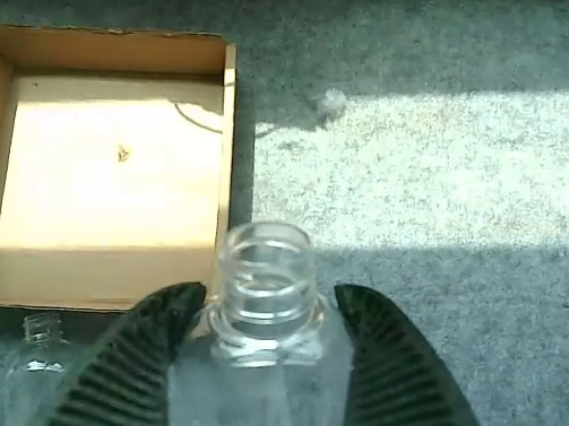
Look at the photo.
Please report the distance between the lens and the spot at (77, 71). The depth is 32.6 centimetres.
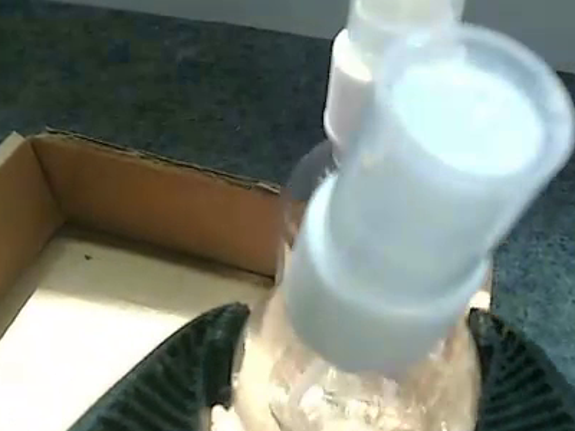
Please report the distance between the lens and the spot at (354, 2). The depth is 10.5 centimetres.
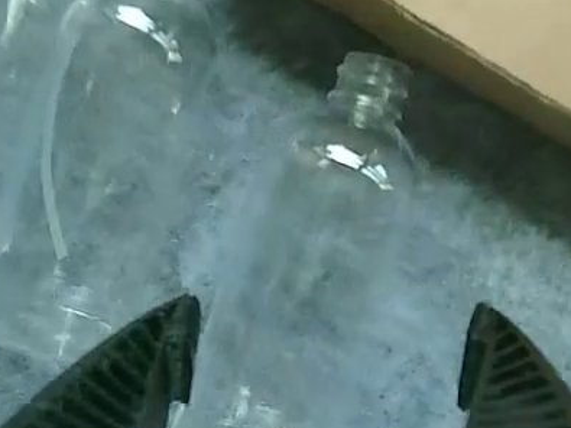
Please report the distance between the lens and the spot at (538, 107). The depth is 15.5 centimetres.
